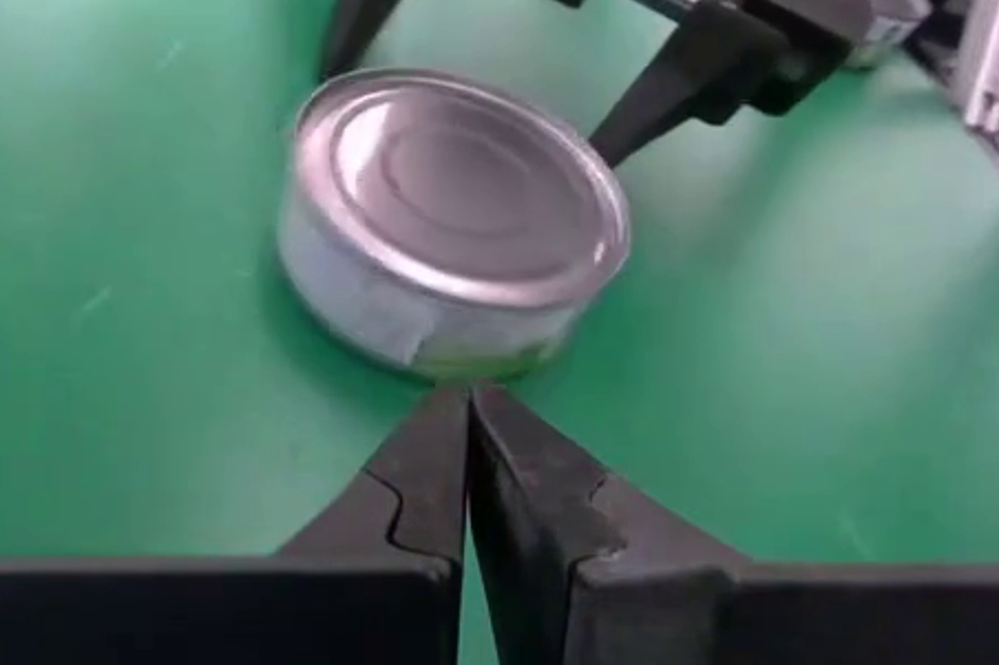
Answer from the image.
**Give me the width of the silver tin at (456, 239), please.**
approx. 7.3 cm

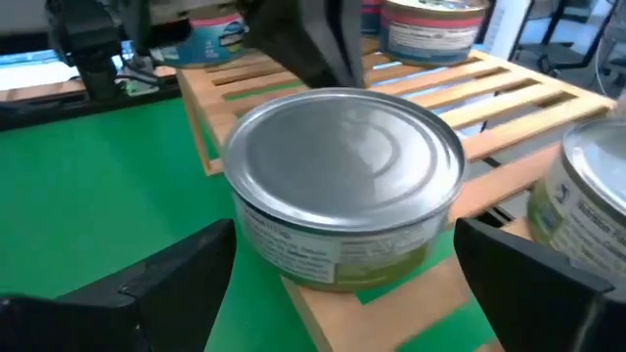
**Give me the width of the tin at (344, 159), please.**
approx. 8.0 cm

